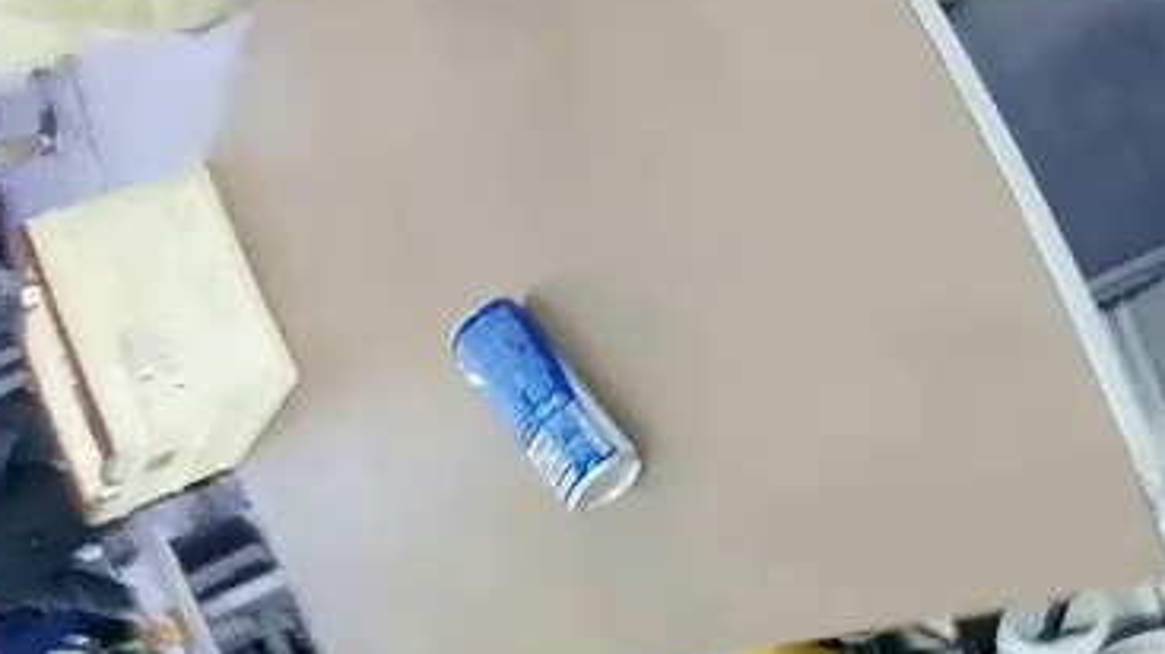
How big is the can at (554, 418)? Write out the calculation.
Real span ≈ 14.2 cm
Opposite edges: (471, 312), (616, 497)
Span in the image = √((616 - 471)² + (497 - 312)²) = 235 px
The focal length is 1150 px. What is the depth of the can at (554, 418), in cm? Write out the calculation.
Depth = focal length × real span / span in the image = 1150 × 14.2 / 235 = 69.5 cm
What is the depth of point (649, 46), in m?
0.538
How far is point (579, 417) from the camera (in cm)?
64.9
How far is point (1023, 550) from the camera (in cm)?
47.1
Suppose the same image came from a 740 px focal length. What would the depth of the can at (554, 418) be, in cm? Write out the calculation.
Depth = focal length × real span / span in the image = 740 × 14.2 / 235 = 44.7 cm
